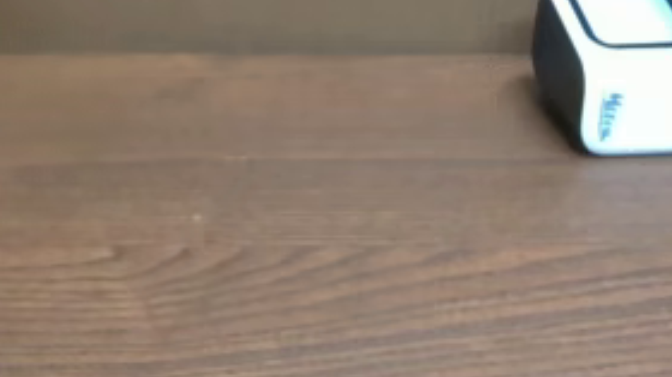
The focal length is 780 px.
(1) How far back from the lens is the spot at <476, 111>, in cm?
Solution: The camera is 53.3 cm from the spot at <476, 111>.
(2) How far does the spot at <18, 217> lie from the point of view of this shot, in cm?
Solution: Estimated at 41.1 cm.
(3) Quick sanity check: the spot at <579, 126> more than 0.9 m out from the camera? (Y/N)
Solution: N
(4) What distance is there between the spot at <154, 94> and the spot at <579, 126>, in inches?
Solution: Roughly 11.0 in.
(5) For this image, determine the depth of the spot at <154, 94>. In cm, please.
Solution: About 53.7 cm from the camera.
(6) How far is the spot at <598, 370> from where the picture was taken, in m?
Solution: 0.338 m.
